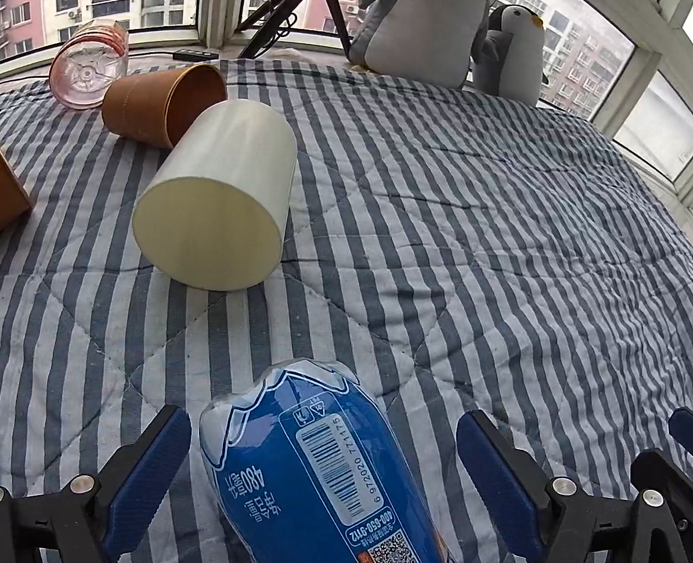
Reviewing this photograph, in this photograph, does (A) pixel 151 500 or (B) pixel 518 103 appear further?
(B) pixel 518 103

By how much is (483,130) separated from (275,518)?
466mm

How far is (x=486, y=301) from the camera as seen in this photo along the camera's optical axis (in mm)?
227

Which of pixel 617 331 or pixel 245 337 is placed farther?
pixel 617 331

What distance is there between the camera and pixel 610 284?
29.3 cm

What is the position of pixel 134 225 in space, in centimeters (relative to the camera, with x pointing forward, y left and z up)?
(14.5, 9.9, 2.8)

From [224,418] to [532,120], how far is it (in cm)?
56.6

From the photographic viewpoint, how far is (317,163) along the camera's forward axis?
0.882 ft

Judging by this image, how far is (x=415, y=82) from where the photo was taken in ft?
1.399

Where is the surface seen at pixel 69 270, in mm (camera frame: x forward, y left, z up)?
(163, 161, 10)

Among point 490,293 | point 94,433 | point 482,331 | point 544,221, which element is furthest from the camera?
point 544,221

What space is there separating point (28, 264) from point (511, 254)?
1.136 ft

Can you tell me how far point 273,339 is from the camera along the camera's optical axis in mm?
174

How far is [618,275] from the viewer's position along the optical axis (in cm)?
30.8

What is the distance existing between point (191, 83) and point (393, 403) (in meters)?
0.258

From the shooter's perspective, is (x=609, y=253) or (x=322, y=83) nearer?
(x=609, y=253)

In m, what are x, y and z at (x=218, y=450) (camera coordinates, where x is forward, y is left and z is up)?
(0.092, 0.037, -0.050)

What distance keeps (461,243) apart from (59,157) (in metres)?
0.333

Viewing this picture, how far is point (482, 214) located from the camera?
11.38 inches

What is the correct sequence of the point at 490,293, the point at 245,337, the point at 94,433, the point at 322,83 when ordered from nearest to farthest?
the point at 94,433
the point at 245,337
the point at 490,293
the point at 322,83

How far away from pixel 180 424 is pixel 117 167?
217 millimetres

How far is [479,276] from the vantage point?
9.43 inches

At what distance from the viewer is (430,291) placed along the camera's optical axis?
0.713ft
